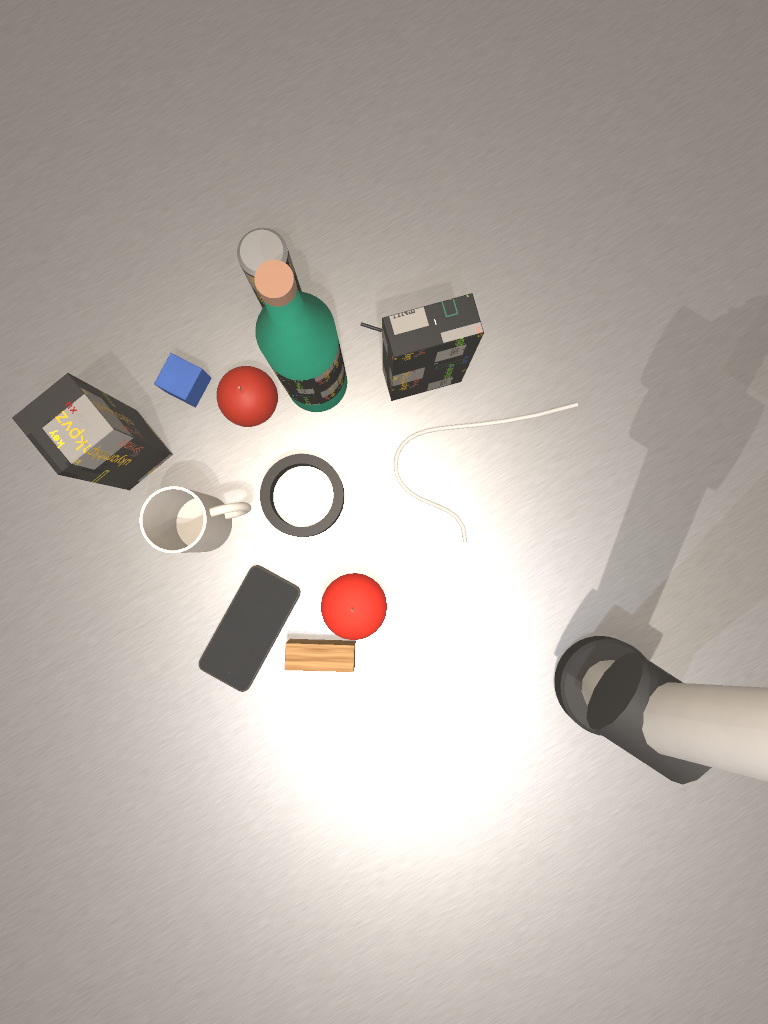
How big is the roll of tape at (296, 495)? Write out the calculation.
Real size ~ 10.0 cm
Opposite edges: (260, 495), (344, 495)
Apparent size = 344 - 260 = 84 px
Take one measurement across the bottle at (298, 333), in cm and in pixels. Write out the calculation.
Real size ~ 7.4 cm
Opposite edges: (264, 356), (331, 313)
Apparent size = sqrt((331 - 264)**2 + (356 - 313)**2) = 80 px
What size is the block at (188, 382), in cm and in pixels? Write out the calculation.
Real size ~ 5.4 cm
Opposite edges: (162, 368), (204, 391)
Apparent size = sqrt((204 - 162)**2 + (391 - 368)**2) = 48 px
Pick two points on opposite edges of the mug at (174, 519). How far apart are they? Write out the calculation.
Real size ~ 10.7 cm
Opposite edges: (141, 512), (229, 533)
Apparent size = sqrt((229 - 141)**2 + (533 - 512)**2) = 90 px
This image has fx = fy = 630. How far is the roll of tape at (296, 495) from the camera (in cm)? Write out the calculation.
Depth = focal length * real size / apparent size = 630 * 10.0 / 84 = 75.0 cm
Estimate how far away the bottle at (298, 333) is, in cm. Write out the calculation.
Depth = focal length * real size / apparent size = 630 * 7.4 / 80 = 58.3 cm
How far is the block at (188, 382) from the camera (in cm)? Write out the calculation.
Depth = focal length * real size / apparent size = 630 * 5.4 / 48 = 70.9 cm
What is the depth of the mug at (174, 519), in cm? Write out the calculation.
Depth = focal length * real size / apparent size = 630 * 10.7 / 90 = 74.9 cm
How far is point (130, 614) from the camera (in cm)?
76.3
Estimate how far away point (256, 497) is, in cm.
77.0
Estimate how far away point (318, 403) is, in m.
0.731
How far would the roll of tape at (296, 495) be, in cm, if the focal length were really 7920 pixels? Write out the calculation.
Depth = focal length * real size / apparent size = 7920 * 10.0 / 84 = 942.9 cm
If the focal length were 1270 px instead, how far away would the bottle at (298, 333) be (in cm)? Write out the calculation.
Depth = focal length * real size / apparent size = 1270 * 7.4 / 80 = 117.5 cm
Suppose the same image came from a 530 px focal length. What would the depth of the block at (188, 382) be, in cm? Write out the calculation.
Depth = focal length * real size / apparent size = 530 * 5.4 / 48 = 59.6 cm
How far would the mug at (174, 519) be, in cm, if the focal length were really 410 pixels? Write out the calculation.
Depth = focal length * real size / apparent size = 410 * 10.7 / 90 = 48.7 cm
